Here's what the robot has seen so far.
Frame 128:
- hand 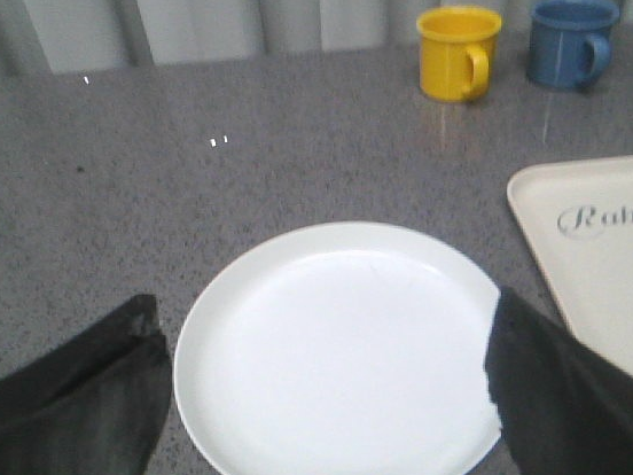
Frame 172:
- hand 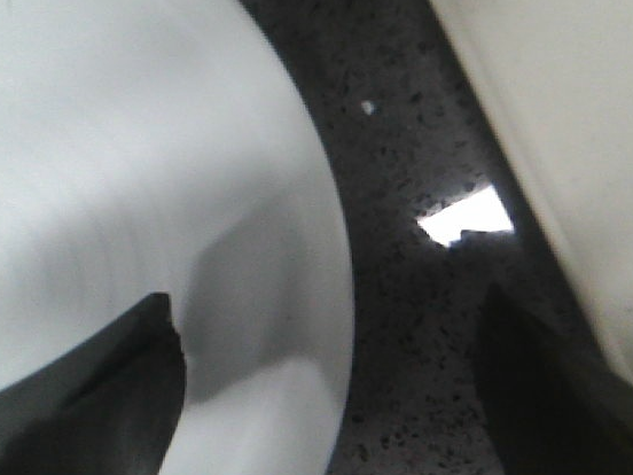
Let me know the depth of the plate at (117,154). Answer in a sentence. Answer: The camera is separated from the plate at (117,154) by 12.6 centimetres.
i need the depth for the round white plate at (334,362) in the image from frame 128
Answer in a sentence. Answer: From the lens, the round white plate at (334,362) in the image from frame 128 is about 32.8 centimetres away.
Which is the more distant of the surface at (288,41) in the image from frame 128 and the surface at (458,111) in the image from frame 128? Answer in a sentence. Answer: Comparing the surface at (458,111) in the image from frame 128 and the surface at (288,41) in the image from frame 128, the more distant object is the surface at (288,41) in the image from frame 128.
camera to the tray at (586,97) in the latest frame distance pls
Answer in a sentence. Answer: The tray at (586,97) in the latest frame appears at a camera distance of 11.5 centimetres.
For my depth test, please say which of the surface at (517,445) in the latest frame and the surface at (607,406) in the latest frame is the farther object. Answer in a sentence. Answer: Looking at the surface at (517,445) in the latest frame and the surface at (607,406) in the latest frame, the one further back is the surface at (517,445) in the latest frame.
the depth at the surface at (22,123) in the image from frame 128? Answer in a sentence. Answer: The surface at (22,123) in the image from frame 128 sits 57.8 centimetres from the camera.
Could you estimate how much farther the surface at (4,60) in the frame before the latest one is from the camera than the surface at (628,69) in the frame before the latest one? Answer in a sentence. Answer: How much farther the surface at (4,60) in the frame before the latest one is than the surface at (628,69) in the frame before the latest one from the camera: 12.5 centimetres.
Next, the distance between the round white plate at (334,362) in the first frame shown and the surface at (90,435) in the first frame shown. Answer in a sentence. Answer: A string stretched from the round white plate at (334,362) in the first frame shown to the surface at (90,435) in the first frame shown would measure 25.2 centimetres.
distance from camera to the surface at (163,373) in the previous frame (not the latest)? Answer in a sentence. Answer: The distance between the camera and the surface at (163,373) in the previous frame (not the latest) comes out to 10.4 centimetres.
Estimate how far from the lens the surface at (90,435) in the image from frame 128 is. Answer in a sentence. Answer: The camera sees the surface at (90,435) in the image from frame 128 at a depth of 8.3 centimetres.
